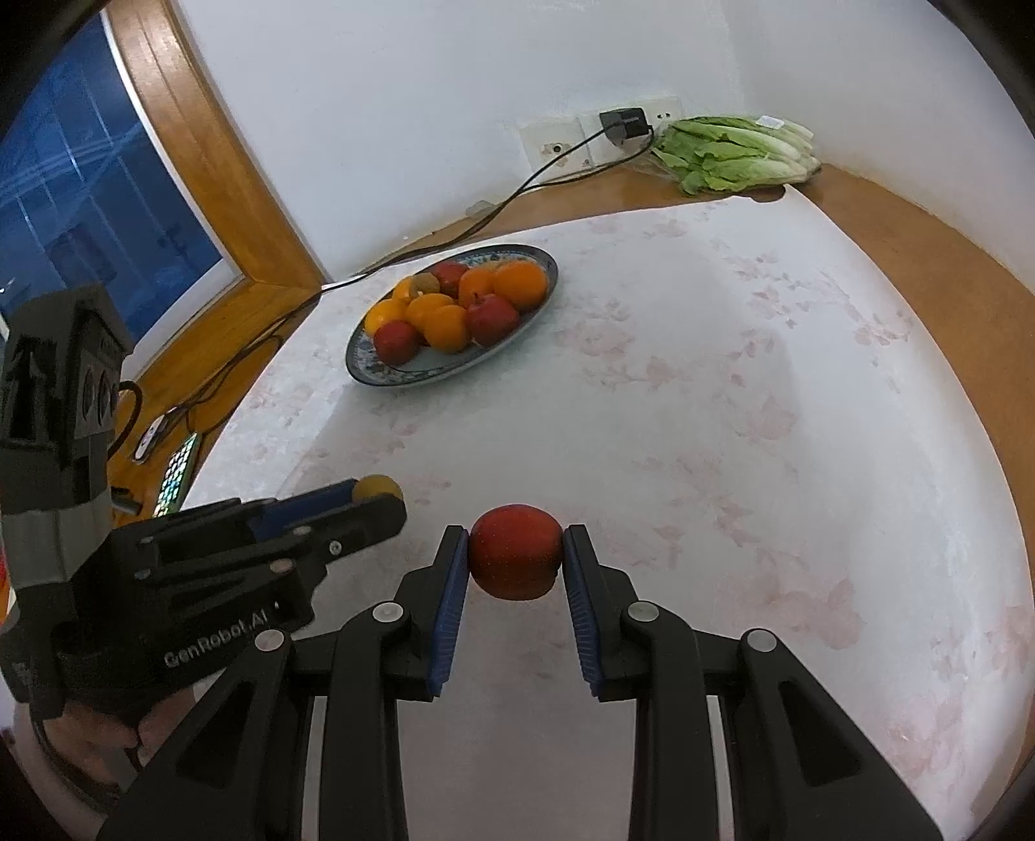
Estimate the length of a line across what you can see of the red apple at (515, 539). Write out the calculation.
True size: about 3.0 cm
Edges: (515, 504), (515, 600)
Apparent size = 600 - 504 = 96 px
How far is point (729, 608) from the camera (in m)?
0.12
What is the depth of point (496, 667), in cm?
13.7
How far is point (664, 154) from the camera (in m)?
0.35
